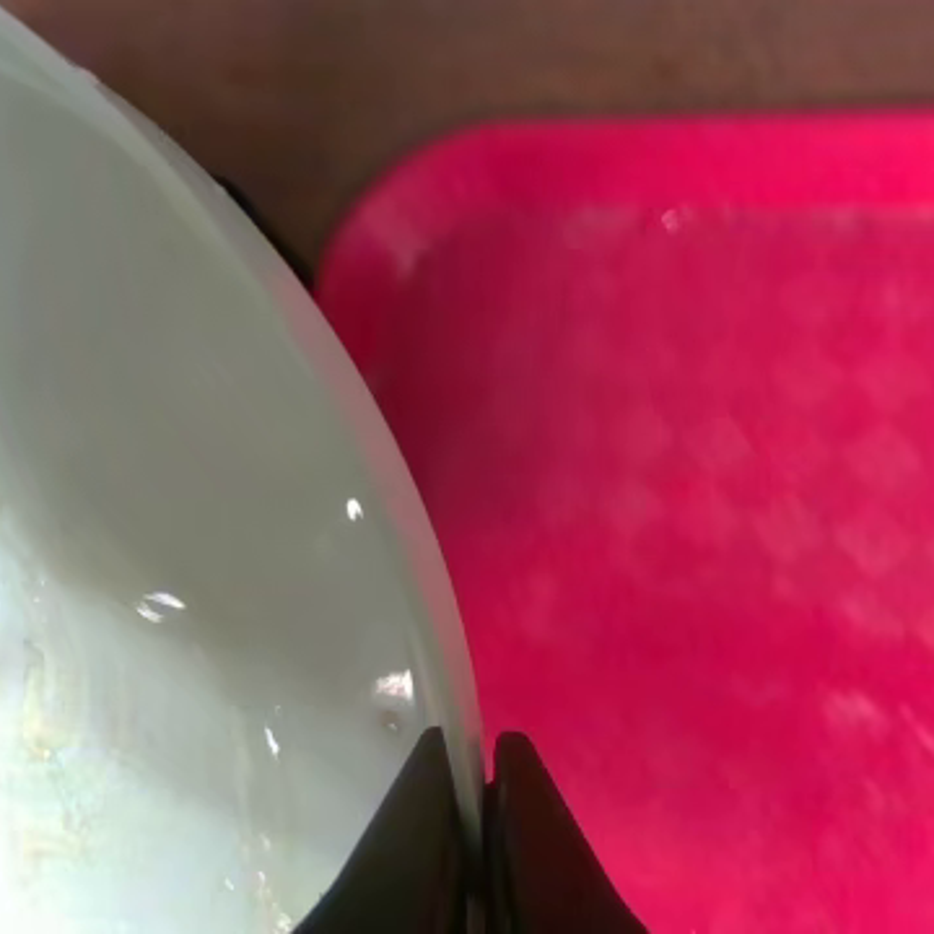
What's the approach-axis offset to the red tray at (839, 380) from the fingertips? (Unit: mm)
about 110 millimetres
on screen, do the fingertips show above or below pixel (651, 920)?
above
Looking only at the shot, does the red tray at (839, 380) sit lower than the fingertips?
no
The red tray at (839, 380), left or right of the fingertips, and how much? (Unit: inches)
right by 3.2 inches
